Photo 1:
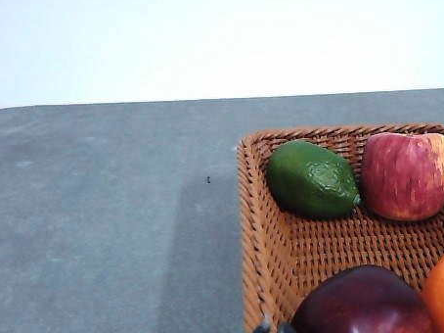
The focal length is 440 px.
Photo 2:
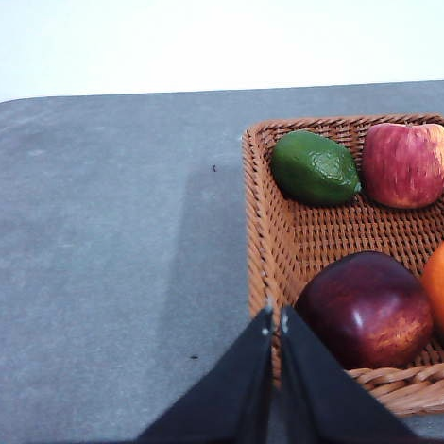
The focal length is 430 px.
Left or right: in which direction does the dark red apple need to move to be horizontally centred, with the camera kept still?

left

